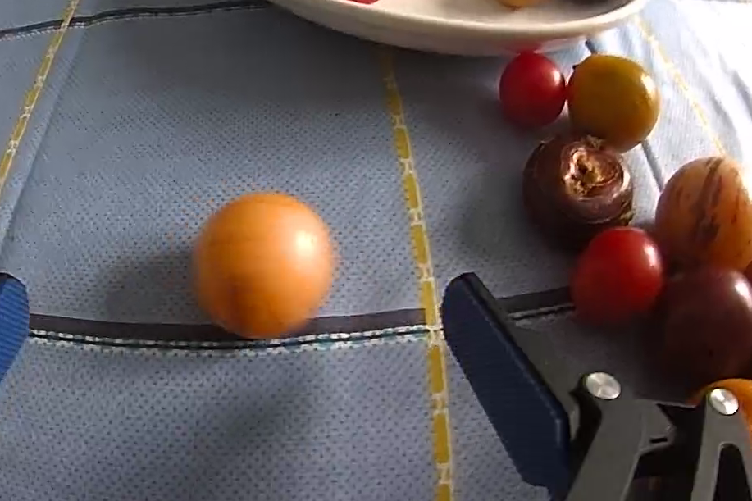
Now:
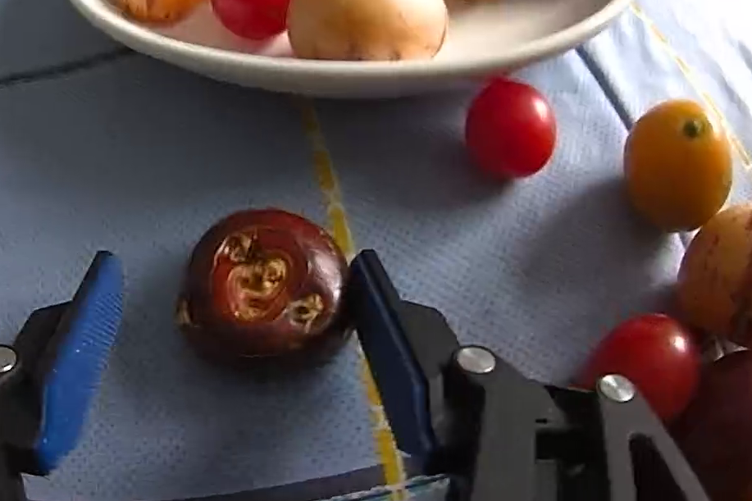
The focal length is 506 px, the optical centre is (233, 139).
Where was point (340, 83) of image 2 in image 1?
[417, 29]
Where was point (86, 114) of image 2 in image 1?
[204, 43]
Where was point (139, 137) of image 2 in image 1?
[249, 63]
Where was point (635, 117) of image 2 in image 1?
hidden
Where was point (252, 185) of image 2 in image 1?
[338, 105]
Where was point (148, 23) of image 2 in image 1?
out of view
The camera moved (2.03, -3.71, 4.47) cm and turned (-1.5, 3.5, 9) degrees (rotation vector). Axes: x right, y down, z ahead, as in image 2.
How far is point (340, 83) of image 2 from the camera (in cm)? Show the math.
In image 1: (417, 29)
Lens distortion: too large to triangulate
Estimated depth ≈ 12.1 cm
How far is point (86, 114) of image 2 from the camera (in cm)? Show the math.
In image 1: (204, 43)
Lens distortion: small
With the camera's turn undone = (204, 43) rotated by (1.5, -3.5, -9) degrees = (157, 37)
Shift in y = 37 - 114 = -77 px
Pixels from centre = 37 - 139 = -102 px
Depth = (focal length * move down - pixels from centre * move ahead) / shift = (506 * (-3.71) - (-102) * 4.47) / (-77) = (-1877.26 - (-455.94)) / (-77) = -1421.32 / (-77) = 18.5 cm
